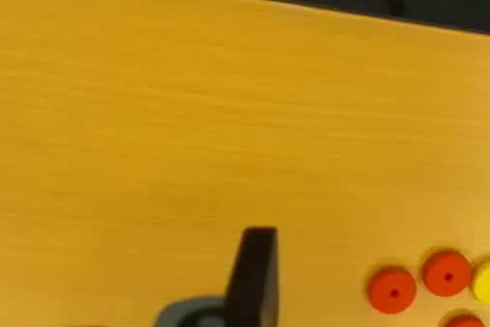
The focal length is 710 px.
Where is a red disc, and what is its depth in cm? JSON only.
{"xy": [447, 270], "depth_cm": 54.5}
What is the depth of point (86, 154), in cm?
47.7
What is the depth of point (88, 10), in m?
0.447
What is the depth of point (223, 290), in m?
0.528
